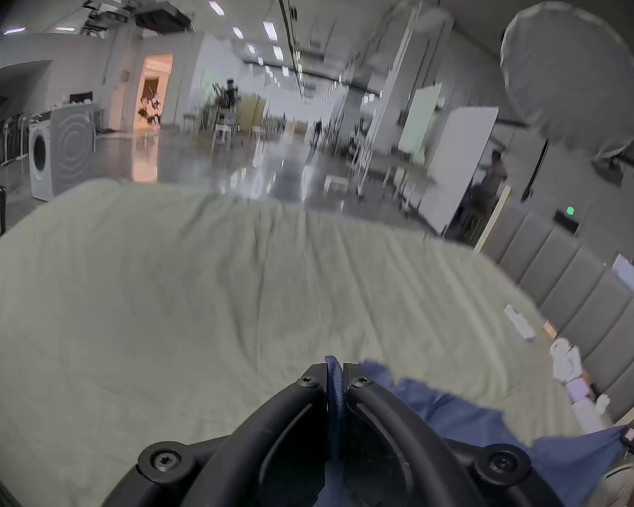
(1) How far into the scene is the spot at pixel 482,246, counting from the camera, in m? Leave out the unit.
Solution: 1.04
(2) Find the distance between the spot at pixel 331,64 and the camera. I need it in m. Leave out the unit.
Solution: 5.85
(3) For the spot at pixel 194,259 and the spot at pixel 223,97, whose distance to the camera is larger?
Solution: spot at pixel 223,97
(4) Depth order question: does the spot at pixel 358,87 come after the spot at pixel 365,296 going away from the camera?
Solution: yes
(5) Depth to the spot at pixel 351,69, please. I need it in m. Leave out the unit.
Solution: 5.90
